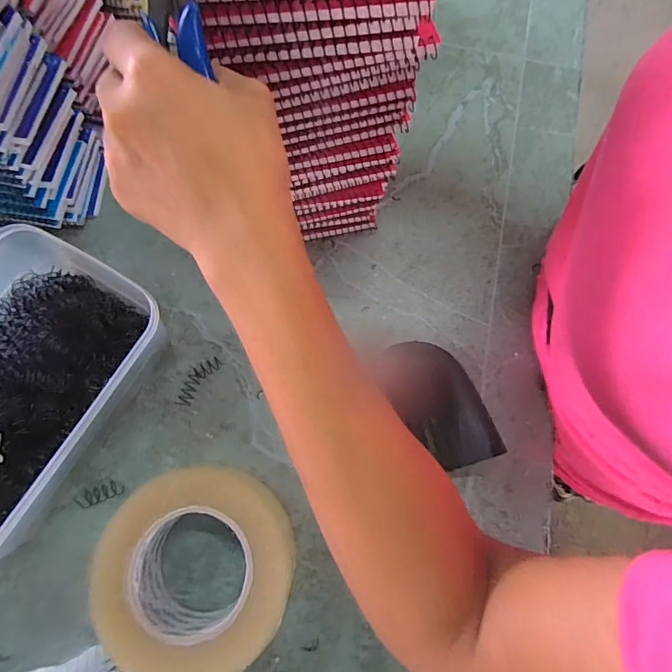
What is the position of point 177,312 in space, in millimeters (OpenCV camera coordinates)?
(-146, -24, 402)

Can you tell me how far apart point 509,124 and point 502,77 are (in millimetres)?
62

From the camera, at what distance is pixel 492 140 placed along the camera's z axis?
44.7cm

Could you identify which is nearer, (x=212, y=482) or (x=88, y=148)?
(x=212, y=482)

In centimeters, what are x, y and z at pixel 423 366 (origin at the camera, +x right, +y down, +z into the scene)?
(7.3, 2.3, 36.2)

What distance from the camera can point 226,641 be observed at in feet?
0.99

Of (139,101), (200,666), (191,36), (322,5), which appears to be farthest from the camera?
(200,666)

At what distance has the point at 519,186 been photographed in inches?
17.00

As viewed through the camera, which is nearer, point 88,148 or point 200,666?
point 200,666

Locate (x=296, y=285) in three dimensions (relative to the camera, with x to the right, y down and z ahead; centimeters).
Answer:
(-1.6, -2.1, 17.7)

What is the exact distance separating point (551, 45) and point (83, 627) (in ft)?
2.38

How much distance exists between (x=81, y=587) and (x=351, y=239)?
1.190ft

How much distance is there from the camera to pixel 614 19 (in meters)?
1.57

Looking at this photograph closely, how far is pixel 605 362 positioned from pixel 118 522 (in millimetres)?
320

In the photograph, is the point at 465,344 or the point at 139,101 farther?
the point at 465,344

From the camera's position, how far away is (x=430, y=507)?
19.6cm

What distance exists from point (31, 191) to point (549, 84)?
539 millimetres

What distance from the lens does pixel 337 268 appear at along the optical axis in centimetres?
41.0

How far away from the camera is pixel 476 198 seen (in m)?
0.43

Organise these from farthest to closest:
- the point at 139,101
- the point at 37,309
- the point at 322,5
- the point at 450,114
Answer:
1. the point at 450,114
2. the point at 37,309
3. the point at 322,5
4. the point at 139,101

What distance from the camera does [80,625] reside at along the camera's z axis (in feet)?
1.14

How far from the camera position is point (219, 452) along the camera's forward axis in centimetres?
37.5

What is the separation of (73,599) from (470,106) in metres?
0.58
